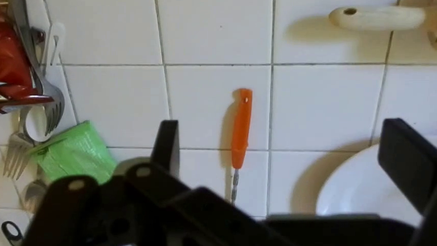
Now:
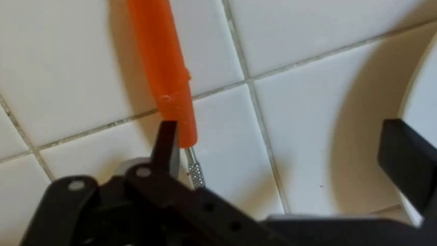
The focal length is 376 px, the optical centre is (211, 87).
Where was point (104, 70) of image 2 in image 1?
[215, 131]
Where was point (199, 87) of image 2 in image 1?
[249, 148]
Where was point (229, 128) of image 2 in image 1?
[255, 165]
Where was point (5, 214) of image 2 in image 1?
hidden
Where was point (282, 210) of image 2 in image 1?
[266, 204]
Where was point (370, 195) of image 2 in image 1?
[307, 210]
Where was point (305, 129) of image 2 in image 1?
[286, 175]
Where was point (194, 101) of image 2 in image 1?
[245, 152]
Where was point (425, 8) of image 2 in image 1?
[348, 146]
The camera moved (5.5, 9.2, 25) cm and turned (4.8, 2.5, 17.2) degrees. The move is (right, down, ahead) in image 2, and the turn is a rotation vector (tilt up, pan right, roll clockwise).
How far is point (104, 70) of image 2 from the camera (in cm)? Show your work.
Same point in image 1: (215, 131)
Lens distortion: small
Without the rotation = (215, 131) rotated by (-4.8, -2.5, -17.2) degrees = (217, 162)
Disparity in x = 217 - 104 = 113 px
Pixels from centre = 217 - 211 = 6 px
Depth = (focal length * move right - pixels from centre * move ahead) / disparity = (376 * 5.5 - 6 * 25) / 113 = (2068 - 150) / 113 = 1918 / 113 = 17.0 cm
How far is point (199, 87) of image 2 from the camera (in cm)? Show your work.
Same point in image 1: (249, 148)
Lens distortion: small
Without the rotation = (249, 148) rotated by (-4.8, -2.5, -17.2) degrees = (254, 168)
Disparity in y = 168 - 87 = 81 px
Pixels from centre = 168 - 87 = 81 px
Depth = (focal length * move down - pixels from centre * move ahead) / disparity = (376 * 9.2 - 81 * 25) / 81 = (3459.2 - 2025) / 81 = 1434.2 / 81 = 17.7 cm
